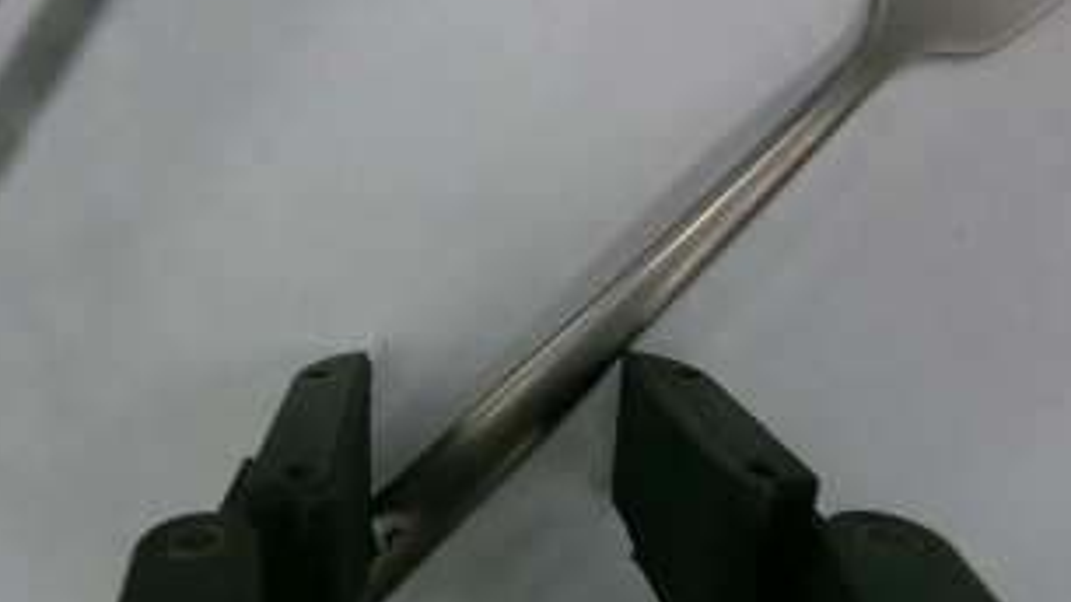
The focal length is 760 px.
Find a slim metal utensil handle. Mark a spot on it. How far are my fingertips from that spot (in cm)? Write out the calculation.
Where the fingertips would meet: pixel (498, 411), depth ≈ 11.4 cm
Slim metal utensil handle: pixel (432, 495), depth ≈ 11.1 cm
Ahead = object depth - fingertip depth = 11.1 - 11.4 = -0.3 cm
Right of the fingertips ≈ -1.0 cm
Down from the fingertips ≈ 1.2 cm
Straight-line distance = √(ahead² + right² + down²) = √((-0.3)² + (-1.0)² + 1.2²) = 1.6 cm
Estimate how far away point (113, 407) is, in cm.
11.3
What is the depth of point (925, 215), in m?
0.102
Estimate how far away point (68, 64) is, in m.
0.106
